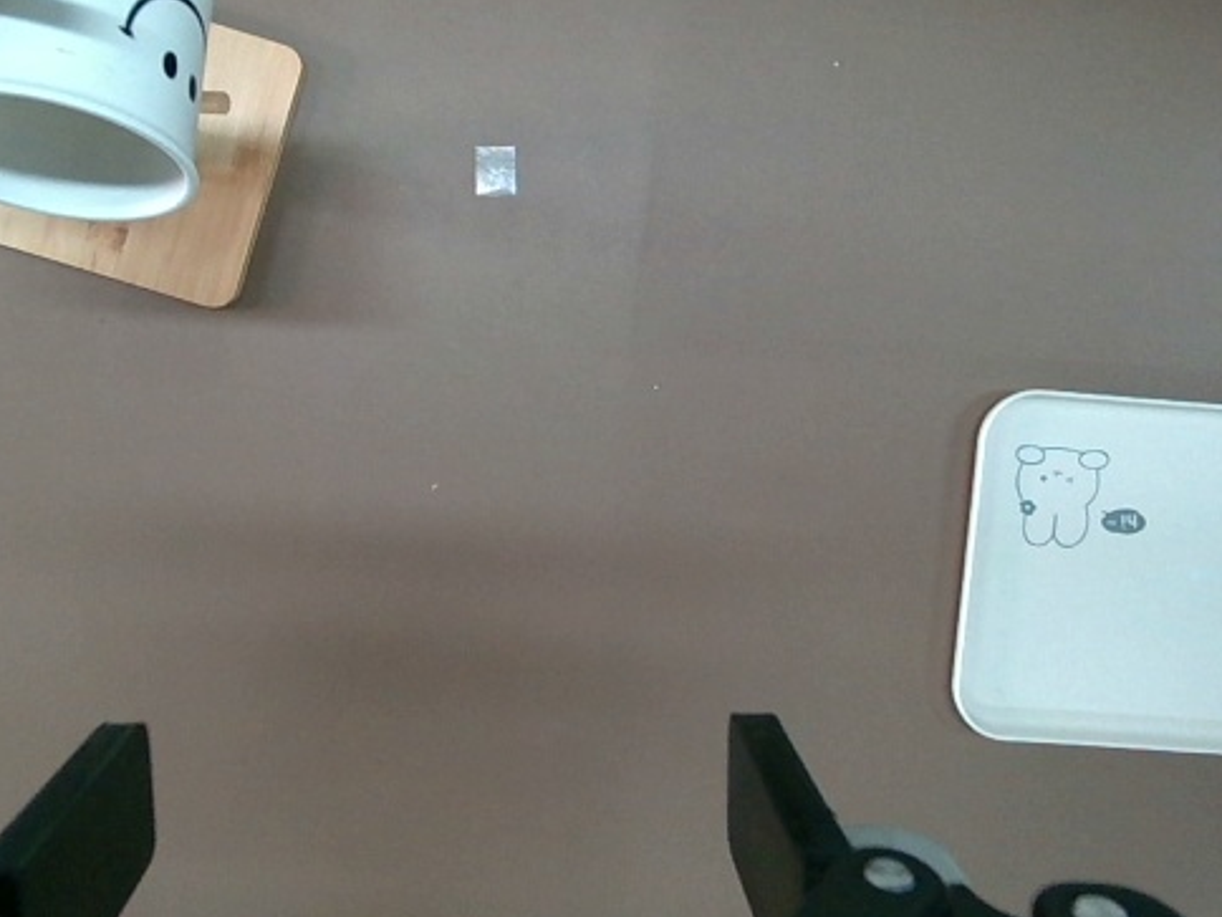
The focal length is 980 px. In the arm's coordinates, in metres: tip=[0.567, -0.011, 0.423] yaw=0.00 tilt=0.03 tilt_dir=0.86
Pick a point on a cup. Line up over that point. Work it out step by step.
Cup: at (46, 46)
Where the gripper would land: (477, 428)
Error right in the picture ~ -0.121 m
Error up in the picture ~ 0.152 m
Picture right, in the arm's axes = (cos(yaw), sin(yaw)) = (cos(0.00), sin(0.00)) = (1.000, 0.000)
Picture up, in the arm's axes = (-sin(yaw), cos(yaw)) = (0.000, 1.000)
Move = error right * picture right + error up * picture up = -0.121 * (1.000, 0.000) + 0.152 * (0.000, 1.000) = (-0.121, 0.152) m
New position = tip + move = (0.567, -0.011) + (-0.121, 0.152) = (0.446, 0.141) m
Length of the move = sqrt((-0.121)**2 + 0.152**2) = 0.194 m
Lined up before the move (within 0.02 m)? 0.194 >= 0.02, so no
